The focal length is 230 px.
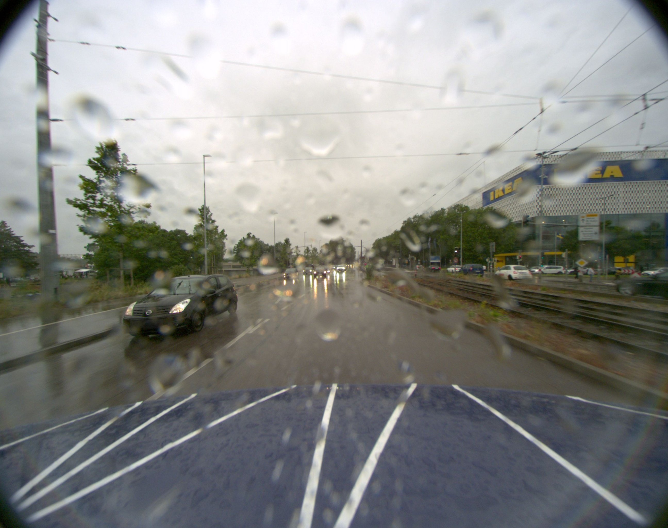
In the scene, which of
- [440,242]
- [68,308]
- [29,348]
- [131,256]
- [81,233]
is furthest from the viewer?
[440,242]

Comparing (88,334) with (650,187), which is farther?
(650,187)

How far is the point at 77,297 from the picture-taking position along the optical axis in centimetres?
1049

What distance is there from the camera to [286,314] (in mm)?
8254

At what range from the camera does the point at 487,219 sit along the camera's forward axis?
191ft

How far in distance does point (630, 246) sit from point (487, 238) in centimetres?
2423

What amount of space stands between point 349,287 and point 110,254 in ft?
174

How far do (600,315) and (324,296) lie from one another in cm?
1074

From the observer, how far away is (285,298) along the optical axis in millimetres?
12130

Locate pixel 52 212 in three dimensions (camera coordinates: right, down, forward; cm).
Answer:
(-1146, -220, 951)

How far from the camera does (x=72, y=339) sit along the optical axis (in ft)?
19.0

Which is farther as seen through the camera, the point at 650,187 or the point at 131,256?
the point at 650,187

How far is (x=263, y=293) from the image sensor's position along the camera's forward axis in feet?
50.1

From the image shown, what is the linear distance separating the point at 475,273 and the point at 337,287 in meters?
19.9

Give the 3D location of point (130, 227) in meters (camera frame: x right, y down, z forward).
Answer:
(-12.24, -2.32, 14.03)

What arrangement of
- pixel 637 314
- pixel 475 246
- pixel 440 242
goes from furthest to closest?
pixel 440 242 → pixel 475 246 → pixel 637 314

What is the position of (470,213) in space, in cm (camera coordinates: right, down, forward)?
(3666, -1425, 6335)

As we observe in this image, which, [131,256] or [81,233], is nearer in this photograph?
[81,233]

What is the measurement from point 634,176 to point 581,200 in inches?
582

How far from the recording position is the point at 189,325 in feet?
18.5

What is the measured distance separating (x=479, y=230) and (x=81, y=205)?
75.0 meters

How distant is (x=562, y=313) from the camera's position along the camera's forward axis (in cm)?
844

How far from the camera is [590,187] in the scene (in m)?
64.5
